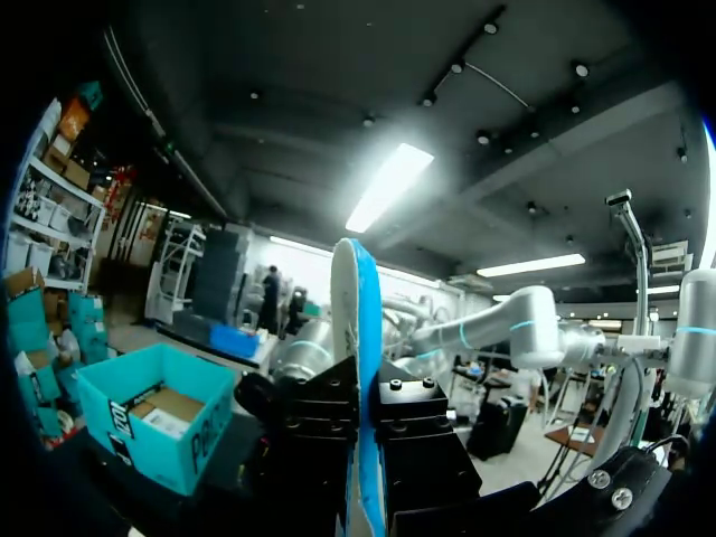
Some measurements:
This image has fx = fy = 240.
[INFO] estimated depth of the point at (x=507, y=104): 131.0cm
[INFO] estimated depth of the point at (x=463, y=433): 164.9cm
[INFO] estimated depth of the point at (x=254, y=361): 123.8cm
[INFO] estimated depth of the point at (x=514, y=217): 275.6cm
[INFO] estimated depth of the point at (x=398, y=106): 176.0cm
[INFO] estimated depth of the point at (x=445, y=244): 419.8cm
